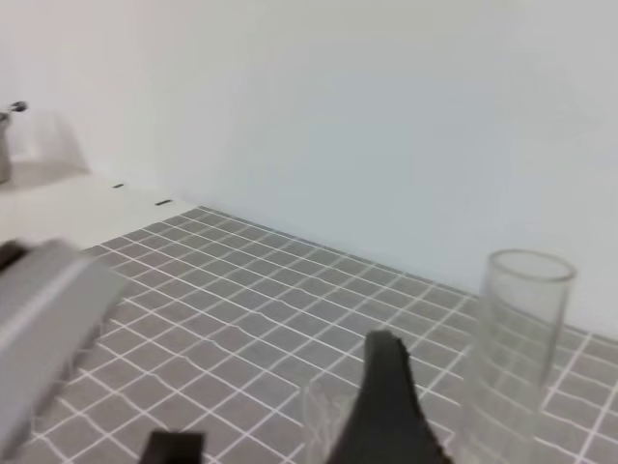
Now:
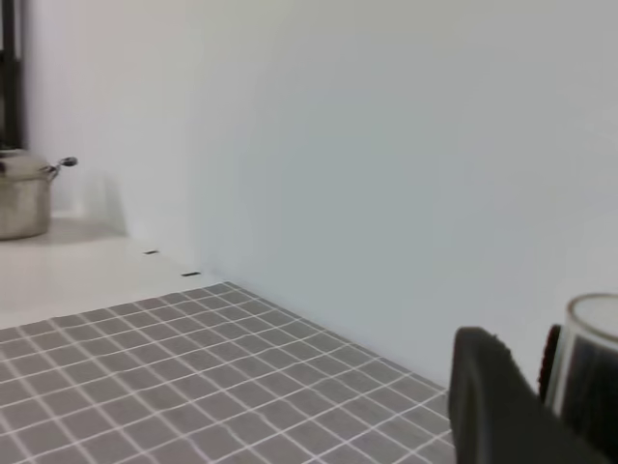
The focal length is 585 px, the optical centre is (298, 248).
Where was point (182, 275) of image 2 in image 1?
[156, 204]
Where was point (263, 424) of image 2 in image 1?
[265, 321]
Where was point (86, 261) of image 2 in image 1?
[61, 202]
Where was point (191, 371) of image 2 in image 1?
[194, 288]
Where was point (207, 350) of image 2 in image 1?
[201, 269]
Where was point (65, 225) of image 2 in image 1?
[24, 169]
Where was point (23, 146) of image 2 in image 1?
out of view
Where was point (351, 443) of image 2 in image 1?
[337, 324]
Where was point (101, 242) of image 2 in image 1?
[67, 181]
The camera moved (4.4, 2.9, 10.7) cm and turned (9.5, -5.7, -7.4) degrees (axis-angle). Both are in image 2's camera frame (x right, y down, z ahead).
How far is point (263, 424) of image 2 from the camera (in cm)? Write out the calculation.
In image 1: (265, 321)
Lens distortion: small
Without the rotation = (265, 321) rotated by (-9.5, 5.7, 7.4) degrees = (307, 421)
Disparity in x = 307 - 263 = 44 px
Pixels from centre = 307 - 298 = 9 px
Depth = (focal length * move right - pixels from centre * move ahead) / disparity = (585 * 4.4 - 9 * 10.7) / 44 = (2574 - 96.3) / 44 = 2477.7 / 44 = 56.3 cm
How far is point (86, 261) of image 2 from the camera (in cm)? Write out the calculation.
In image 1: (61, 202)
Lens distortion: small
Without the rotation = (61, 202) rotated by (-9.5, 5.7, 7.4) degrees = (128, 274)
Disparity in x = 128 - 86 = 42 px
Pixels from centre = 128 - 298 = -170 px
Depth = (focal length * move right - pixels from centre * move ahead) / disparity = (585 * 4.4 - (-170) * 10.7) / 42 = (2574 - (-1819)) / 42 = 4393 / 42 = 104.6 cm
